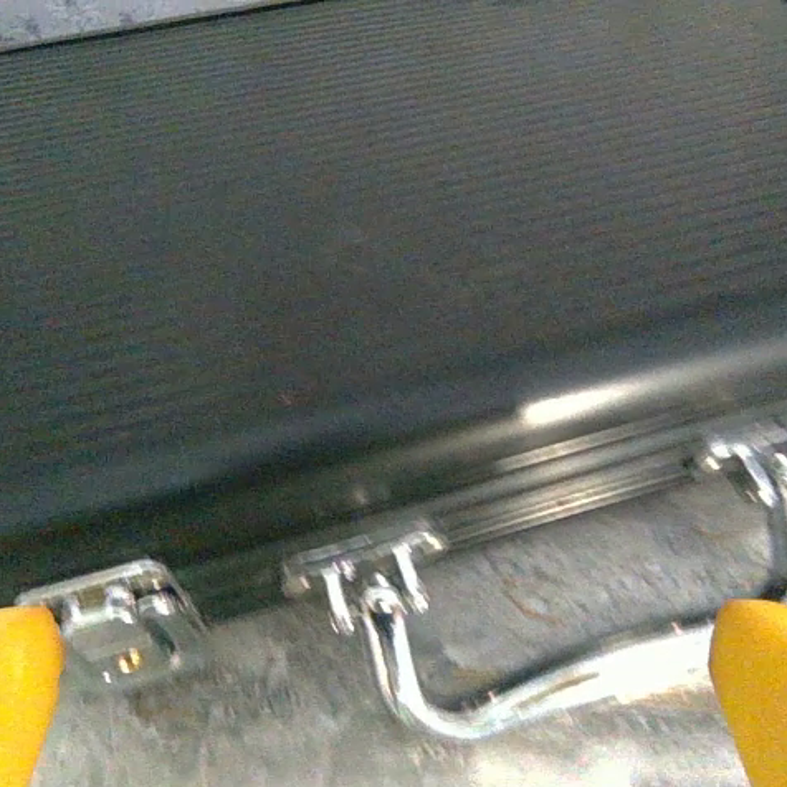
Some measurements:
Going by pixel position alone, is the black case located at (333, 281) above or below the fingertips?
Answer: above
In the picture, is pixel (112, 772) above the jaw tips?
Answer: no
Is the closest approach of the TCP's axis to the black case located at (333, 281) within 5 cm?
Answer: yes
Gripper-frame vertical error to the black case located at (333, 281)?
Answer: up: 3.6 cm
